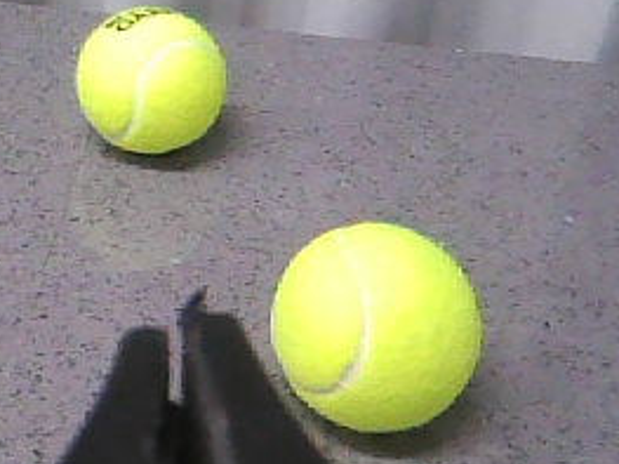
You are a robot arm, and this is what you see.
[request] Assess if the surface at column 76, row 48 is at a larger distance from the camera than the surface at column 95, row 455.
[reply] yes
[request] Assess if the surface at column 518, row 203 is at a larger distance from the camera than the surface at column 304, row 387.
[reply] yes
[request] Assess if the surface at column 358, row 57 is at a larger distance from the camera than the surface at column 85, row 90.
[reply] yes
[request] Camera-to-surface at column 34, row 168 range, in m? Reply in plain English.
[reply] Close to 0.502 metres.
